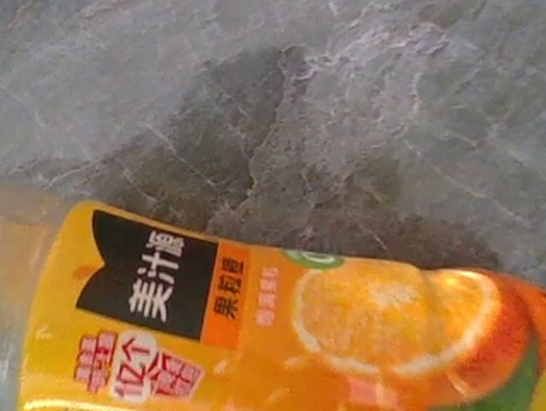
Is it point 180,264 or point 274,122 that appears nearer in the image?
point 180,264

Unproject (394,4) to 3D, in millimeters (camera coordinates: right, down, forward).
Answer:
(34, -56, 187)

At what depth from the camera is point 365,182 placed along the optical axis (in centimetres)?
19.5

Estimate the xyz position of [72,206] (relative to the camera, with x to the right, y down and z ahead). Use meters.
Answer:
(-0.049, 0.000, 0.159)

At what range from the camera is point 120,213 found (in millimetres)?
164

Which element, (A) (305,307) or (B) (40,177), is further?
(B) (40,177)

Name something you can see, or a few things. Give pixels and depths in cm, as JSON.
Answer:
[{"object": "orange-labelled bottle", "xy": [223, 372], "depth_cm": 14.3}]

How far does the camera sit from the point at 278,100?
0.626 ft

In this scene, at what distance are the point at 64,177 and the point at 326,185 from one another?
0.077 metres

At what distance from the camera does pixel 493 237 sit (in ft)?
0.653

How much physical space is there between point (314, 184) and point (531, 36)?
0.237 feet

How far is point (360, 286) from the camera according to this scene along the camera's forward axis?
0.508ft

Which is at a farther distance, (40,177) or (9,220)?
(40,177)

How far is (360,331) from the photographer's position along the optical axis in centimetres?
14.6

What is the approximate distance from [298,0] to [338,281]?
81 millimetres

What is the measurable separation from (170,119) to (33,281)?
6.9 cm

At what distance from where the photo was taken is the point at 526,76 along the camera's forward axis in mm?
191

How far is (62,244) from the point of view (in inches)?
5.79
